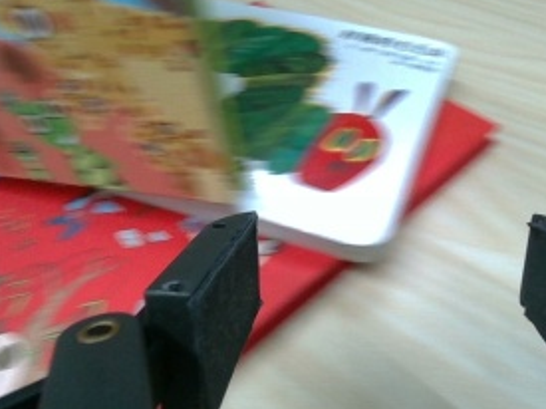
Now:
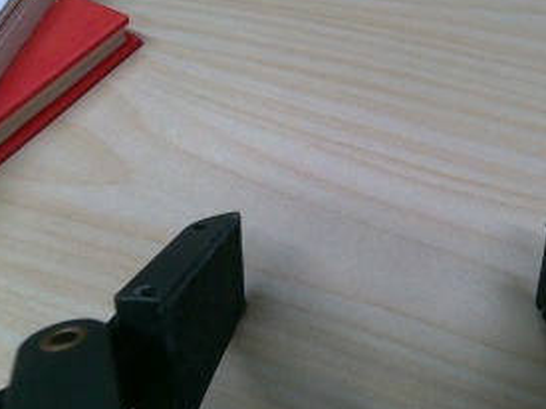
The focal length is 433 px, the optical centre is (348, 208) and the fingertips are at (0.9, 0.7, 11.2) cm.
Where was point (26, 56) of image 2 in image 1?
[435, 145]
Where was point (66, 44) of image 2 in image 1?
[456, 139]
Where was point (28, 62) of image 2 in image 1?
[436, 149]
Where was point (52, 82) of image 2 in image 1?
[449, 165]
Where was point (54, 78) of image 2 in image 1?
[450, 162]
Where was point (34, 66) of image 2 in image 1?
[439, 152]
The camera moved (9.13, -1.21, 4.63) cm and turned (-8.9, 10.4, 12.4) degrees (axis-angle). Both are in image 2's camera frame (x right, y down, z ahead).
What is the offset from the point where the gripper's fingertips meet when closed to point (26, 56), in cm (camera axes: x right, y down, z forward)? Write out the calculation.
Match in image 1: (435, 145)
Lens distortion: small
Without the rotation = (435, 145) rotated by (8.9, -10.4, -12.4) degrees = (334, 67)
Shift in x = 334 − 26 = 308 px
Pixels from centre = 334 − 348 = -14 px
Depth = (focal length × move right − pixels from centre × move ahead) / shift = (433 × 9.13 − (-14) × 4.63) / 308 = (3953.29 − (-64.82)) / 308 = 4018.11 / 308 = 13.0 cm
Right of the camera = (x − centre x) × depth / focal length = (26 − 348) × 13.0 / 433 = -9.7 cm
Down from the camera = (y − centre y) × depth / focal length = (56 − 208) × 13.0 / 433 = -4.6 cm
From the fingertips = (right, down, depth) − fingertips = (-9.7, -4.6, 13.0) − (0.9, 0.7, 11.2) = (-10.6, -5.3, 1.8) cm
If I closed now, would that point be between the fingertips? no
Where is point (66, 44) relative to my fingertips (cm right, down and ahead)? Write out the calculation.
Match in image 1: (456, 139)
Lens distortion: small
Without the rotation = (456, 139) rotated by (8.9, -10.4, -12.4) degrees = (354, 57)
Shift in x = 354 − 66 = 288 px
Pixels from centre = 354 − 348 = 6 px
Depth = (focal length × move right − pixels from centre × move ahead) / shift = (433 × 9.13 − 6 × 4.63) / 288 = (3953.29 − 27.78) / 288 = 3925.51 / 288 = 13.6 cm
Right of the camera ≈ -9.0 cm
Down from the camera ≈ -5.2 cm
From the fingertips = (right, down, depth) − fingertips = (-9.0, -5.2, 13.6) − (0.9, 0.7, 11.2) = (-9.9, -5.9, 2.4) cm
If I closed now, would that point be between the fingertips? no
